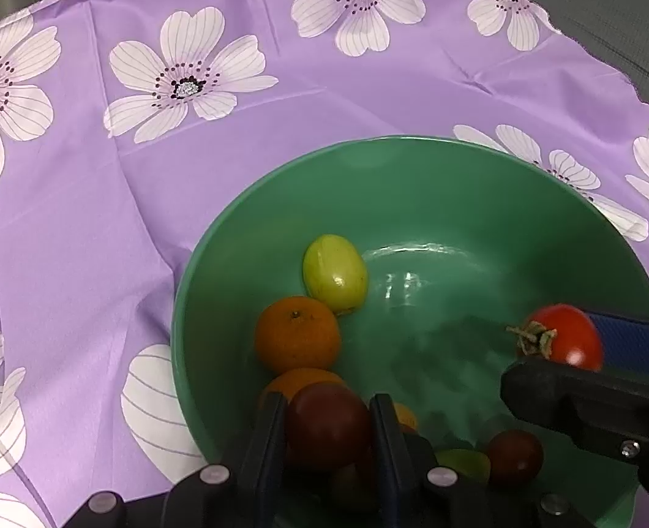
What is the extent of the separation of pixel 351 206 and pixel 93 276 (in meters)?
0.186

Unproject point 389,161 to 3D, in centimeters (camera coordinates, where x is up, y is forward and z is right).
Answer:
(5.9, 20.5, 3.6)

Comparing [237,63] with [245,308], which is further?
[237,63]

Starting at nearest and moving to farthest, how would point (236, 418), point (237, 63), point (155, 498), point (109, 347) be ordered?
point (155, 498) → point (236, 418) → point (109, 347) → point (237, 63)

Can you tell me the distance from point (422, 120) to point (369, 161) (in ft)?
0.759

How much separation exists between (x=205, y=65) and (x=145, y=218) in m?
0.334

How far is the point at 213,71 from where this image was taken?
0.479 metres

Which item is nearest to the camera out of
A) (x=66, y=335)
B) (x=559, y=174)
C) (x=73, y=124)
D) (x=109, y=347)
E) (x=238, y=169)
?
(x=109, y=347)

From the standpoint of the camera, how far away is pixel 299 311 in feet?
0.585

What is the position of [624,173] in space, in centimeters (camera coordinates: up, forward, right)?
(14.0, 38.3, 40.6)

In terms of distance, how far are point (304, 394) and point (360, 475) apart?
1.56 inches

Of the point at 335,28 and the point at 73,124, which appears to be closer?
the point at 73,124

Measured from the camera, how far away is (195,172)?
0.310 m

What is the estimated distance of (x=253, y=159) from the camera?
12.65 inches

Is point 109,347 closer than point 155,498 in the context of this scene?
No

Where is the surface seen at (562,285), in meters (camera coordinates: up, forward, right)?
(-0.008, 0.184, 0.136)

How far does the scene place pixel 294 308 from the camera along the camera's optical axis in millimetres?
180

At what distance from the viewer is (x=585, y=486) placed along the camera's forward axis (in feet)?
0.323

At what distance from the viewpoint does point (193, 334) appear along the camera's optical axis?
13.2cm

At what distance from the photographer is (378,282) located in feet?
0.737

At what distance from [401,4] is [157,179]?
0.492 meters

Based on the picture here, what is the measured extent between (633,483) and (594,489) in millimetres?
22

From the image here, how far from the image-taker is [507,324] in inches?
8.00
